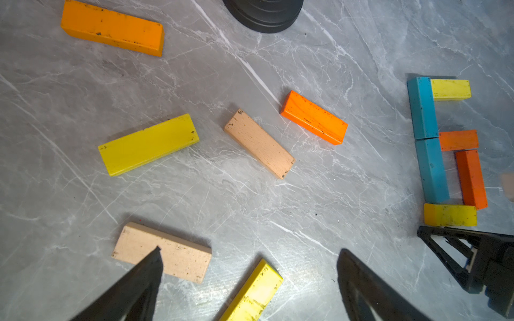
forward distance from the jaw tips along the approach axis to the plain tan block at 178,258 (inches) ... 2
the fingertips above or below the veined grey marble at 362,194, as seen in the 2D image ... below
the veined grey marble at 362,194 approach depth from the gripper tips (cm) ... 14
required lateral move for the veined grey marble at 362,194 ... right
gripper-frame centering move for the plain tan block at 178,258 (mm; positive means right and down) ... (-73, 77)
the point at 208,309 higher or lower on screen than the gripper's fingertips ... lower
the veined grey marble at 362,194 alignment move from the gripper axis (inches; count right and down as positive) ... (6, 3)
